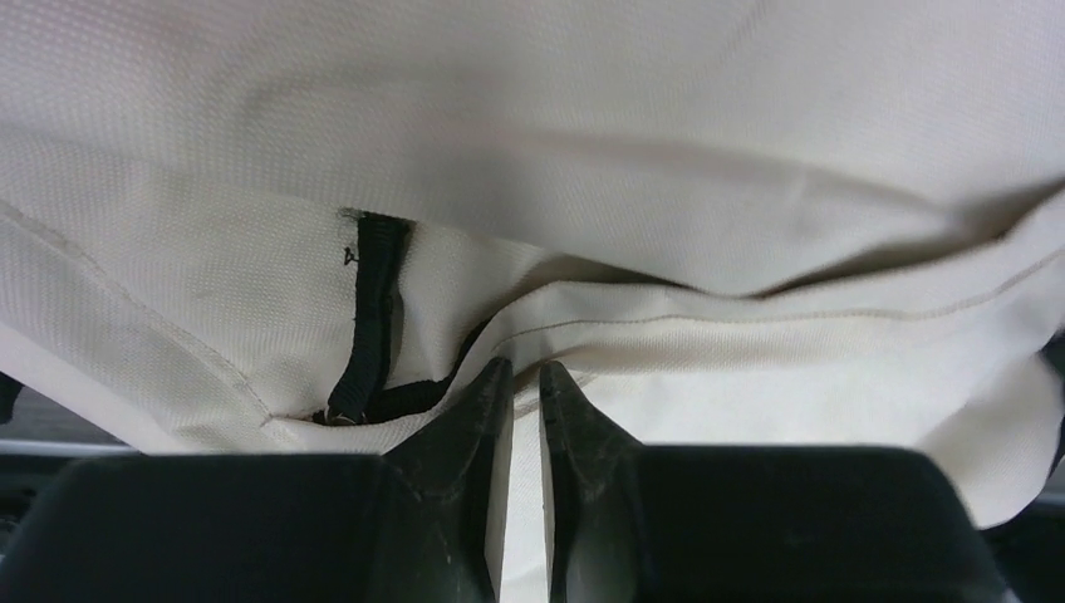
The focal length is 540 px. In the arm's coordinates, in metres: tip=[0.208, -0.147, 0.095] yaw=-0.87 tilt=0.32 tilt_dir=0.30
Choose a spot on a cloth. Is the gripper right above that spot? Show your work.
Cloth: pixel (726, 189)
Spot straight below the gripper: (520, 352)
Offset right in the picture ≈ 0.054 m
Offset up in the picture ≈ 0.046 m
Picture right, in the arm's axes = (cos(yaw), sin(yaw)) = (cos(-0.87), sin(-0.87)) = (0.645, -0.764)
Picture up, in the arm's axes = (-sin(yaw), cos(yaw)) = (0.764, 0.645)
Move = offset right × picture right + offset up × picture up = 0.054 × (0.645, -0.764) + 0.046 × (0.764, 0.645) = (0.070, -0.012) m
New position = tip + move = (0.208, -0.147) + (0.070, -0.012) = (0.278, -0.159) m
Distance to move = √(0.070² + (-0.012)²) = 0.071 m
Lined up (within 0.02 m)? 0.071 ≥ 0.02, so no
